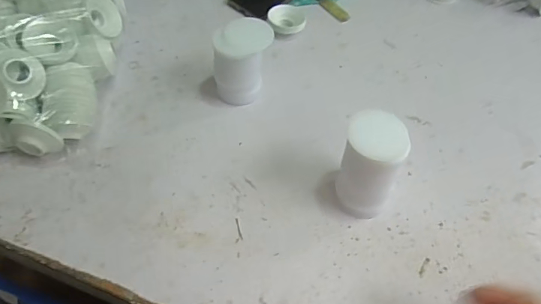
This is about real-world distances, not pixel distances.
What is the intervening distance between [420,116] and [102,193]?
41.2cm

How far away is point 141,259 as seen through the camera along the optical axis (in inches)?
16.63

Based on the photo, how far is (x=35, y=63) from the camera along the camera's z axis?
47.4 cm

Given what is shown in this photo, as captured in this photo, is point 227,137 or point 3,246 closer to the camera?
point 3,246

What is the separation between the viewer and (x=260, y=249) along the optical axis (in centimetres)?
43.4

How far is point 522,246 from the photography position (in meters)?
0.452

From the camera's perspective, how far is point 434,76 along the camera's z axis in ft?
1.984

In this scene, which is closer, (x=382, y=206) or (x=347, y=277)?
(x=347, y=277)

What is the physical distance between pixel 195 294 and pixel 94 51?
0.321 metres

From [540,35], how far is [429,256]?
1.560ft

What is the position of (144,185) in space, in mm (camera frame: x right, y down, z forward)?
(-144, 38, 473)

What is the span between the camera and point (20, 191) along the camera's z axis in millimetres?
459

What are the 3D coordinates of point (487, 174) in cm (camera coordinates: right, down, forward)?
(26.5, 2.7, 50.9)

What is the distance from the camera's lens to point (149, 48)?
0.607 m

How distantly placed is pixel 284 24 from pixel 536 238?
1.428ft

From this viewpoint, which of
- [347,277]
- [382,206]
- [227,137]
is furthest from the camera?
[227,137]

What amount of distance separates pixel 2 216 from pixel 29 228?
0.118 feet

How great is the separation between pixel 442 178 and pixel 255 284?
25.8 centimetres

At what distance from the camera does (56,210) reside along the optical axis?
0.447 meters

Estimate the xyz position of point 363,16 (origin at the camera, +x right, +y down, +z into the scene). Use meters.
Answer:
(0.152, -0.220, 0.676)

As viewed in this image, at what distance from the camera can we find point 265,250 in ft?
1.422

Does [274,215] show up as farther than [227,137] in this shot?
No

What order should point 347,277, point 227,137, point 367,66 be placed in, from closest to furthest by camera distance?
point 347,277
point 227,137
point 367,66
